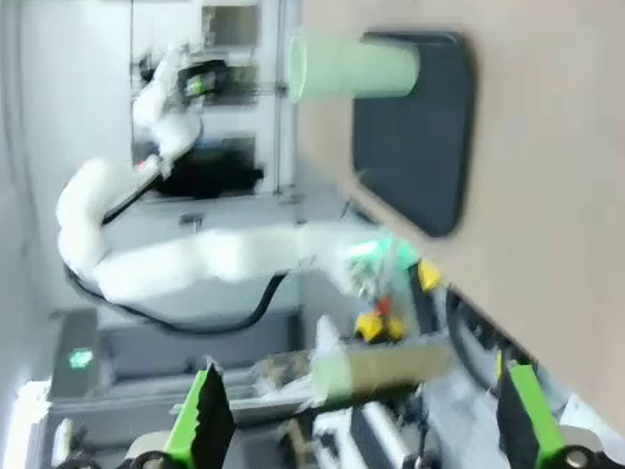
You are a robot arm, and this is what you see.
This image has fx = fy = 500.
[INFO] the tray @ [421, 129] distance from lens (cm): 64.3
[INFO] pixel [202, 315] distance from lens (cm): 502.8
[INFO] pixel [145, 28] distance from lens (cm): 387.9
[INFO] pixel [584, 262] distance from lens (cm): 38.9
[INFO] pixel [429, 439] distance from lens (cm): 97.2
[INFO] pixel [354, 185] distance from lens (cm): 90.1
